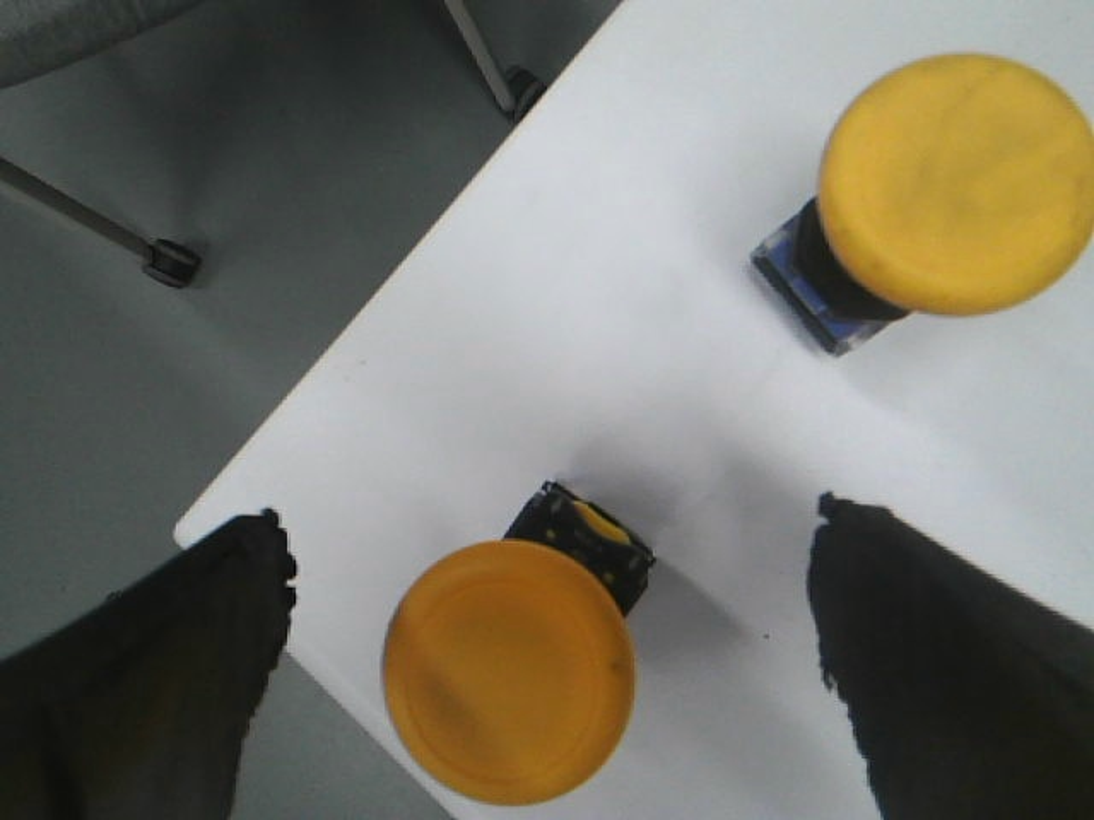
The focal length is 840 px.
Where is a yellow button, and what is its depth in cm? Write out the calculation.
Location: (954, 197)
Edge pixels: (956, 55), (956, 313)
Size in the image = 313 − 55 = 258 px
True size ≈ 3.7 cm
Depth = focal length × true size ÷ size in the image = 840 × 3.7 ÷ 258 = 12.0 cm
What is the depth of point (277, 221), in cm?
100.6
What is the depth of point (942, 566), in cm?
9.0
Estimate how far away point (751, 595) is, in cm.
19.3
